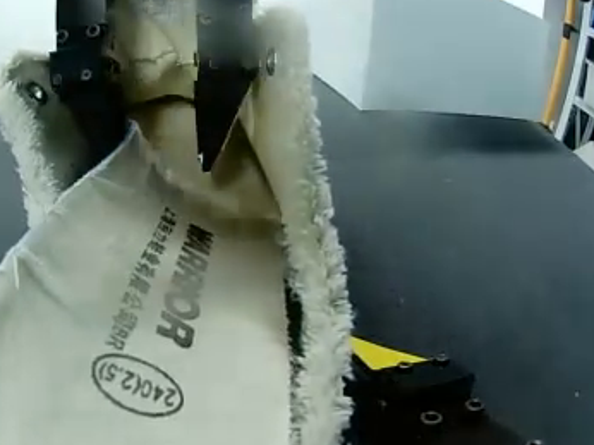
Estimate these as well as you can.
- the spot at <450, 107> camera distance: 36.2 cm.
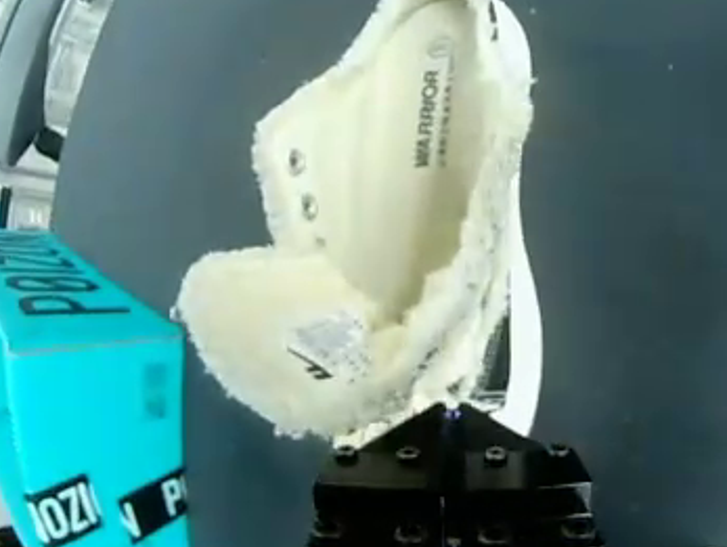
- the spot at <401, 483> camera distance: 7.7 cm.
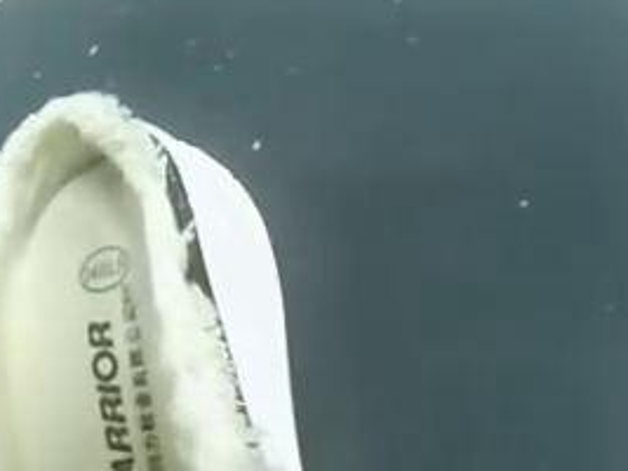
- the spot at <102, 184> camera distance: 12.7 cm.
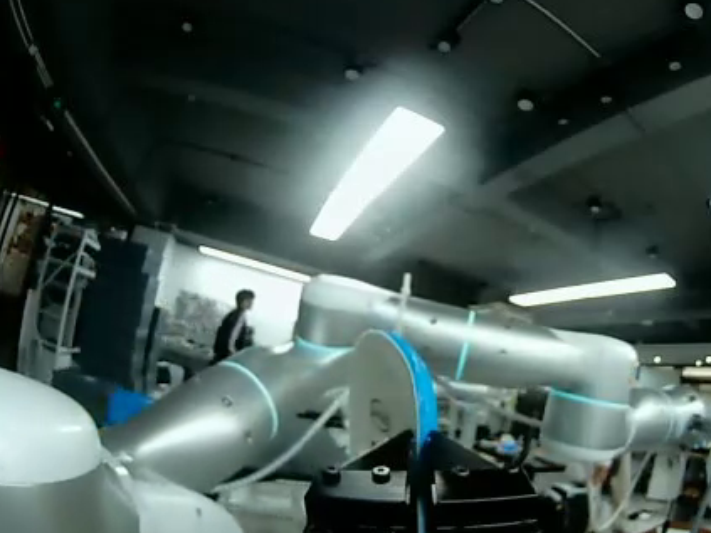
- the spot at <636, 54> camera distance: 119.7 cm.
